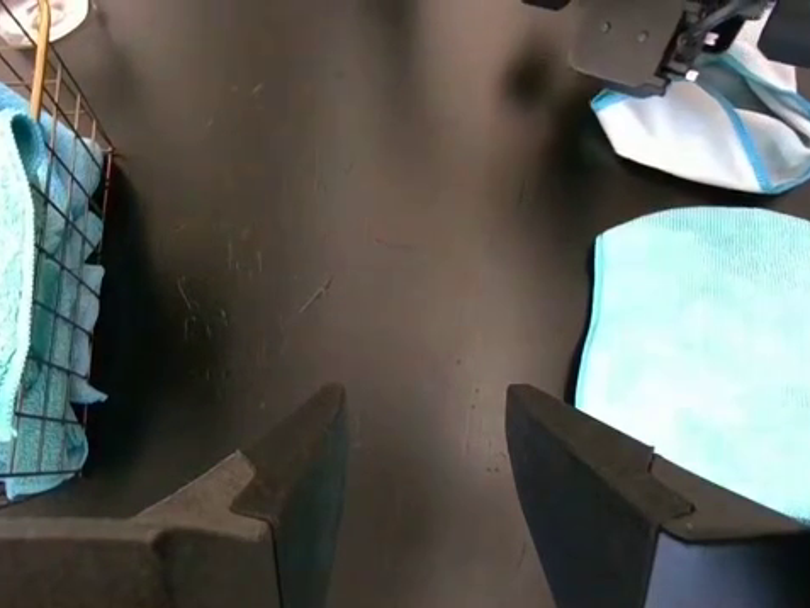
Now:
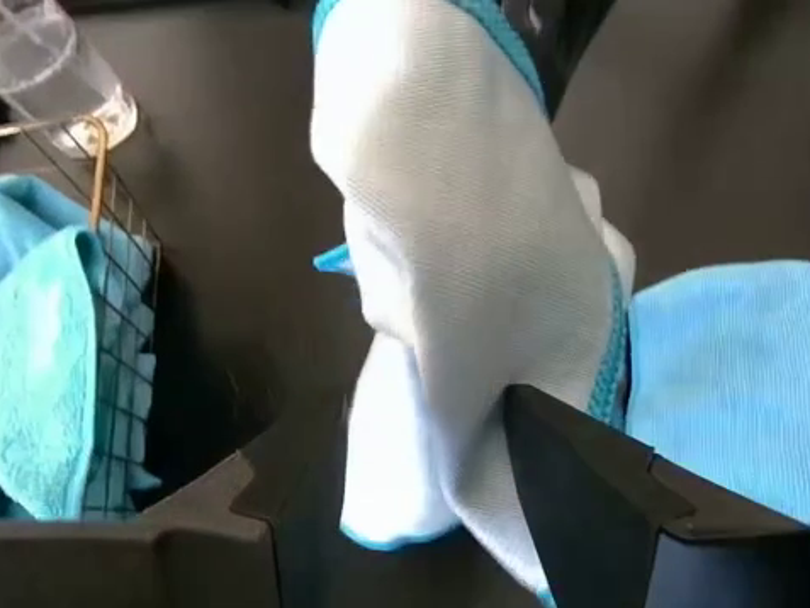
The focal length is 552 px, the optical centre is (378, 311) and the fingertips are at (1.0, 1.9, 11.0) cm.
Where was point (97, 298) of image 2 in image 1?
[37, 193]
